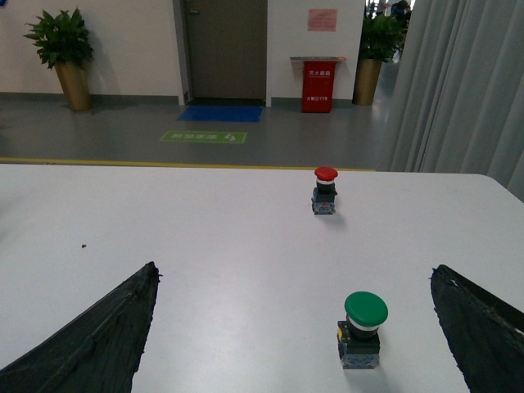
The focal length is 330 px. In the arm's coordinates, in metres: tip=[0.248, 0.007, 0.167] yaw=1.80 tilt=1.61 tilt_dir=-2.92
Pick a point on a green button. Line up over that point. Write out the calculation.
Green button: pixel (362, 327)
Where the gripper would land: below the image
Gap right in the image ~ 0.073 m
Gap up in the image ~ 0.120 m
Image right, in the arm's axes = (cos(yaw), sin(yaw)) = (cos(1.80), sin(1.80)) = (-0.227, 0.974)
Image up, in the arm's axes = (-sin(yaw), cos(yaw)) = (-0.974, -0.227)
Move = gap right * image right + gap up * image up = 0.073 * (-0.227, 0.974) + 0.120 * (-0.974, -0.227) = (-0.133, 0.044) m
Goal = tip + move = (0.248, 0.007) + (-0.133, 0.044) = (0.115, 0.051) m
Length of the move = sqrt((-0.133)**2 + 0.044**2) = 0.140 m
Lined up to begin with (within 0.02 m)? 0.140 >= 0.02, so no
